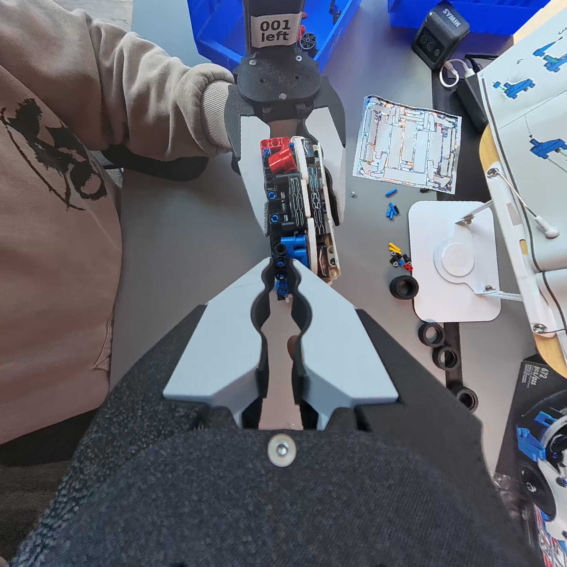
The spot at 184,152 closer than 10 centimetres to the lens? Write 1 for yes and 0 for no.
0
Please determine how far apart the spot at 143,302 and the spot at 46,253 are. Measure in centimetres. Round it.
Looks like 14 centimetres.
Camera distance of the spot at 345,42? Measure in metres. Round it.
It's 0.47 metres away.
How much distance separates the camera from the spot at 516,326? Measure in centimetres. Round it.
That's 45 centimetres.
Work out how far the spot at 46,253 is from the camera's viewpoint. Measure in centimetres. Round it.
About 29 centimetres from the camera.
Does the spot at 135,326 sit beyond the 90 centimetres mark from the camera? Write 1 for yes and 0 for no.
0
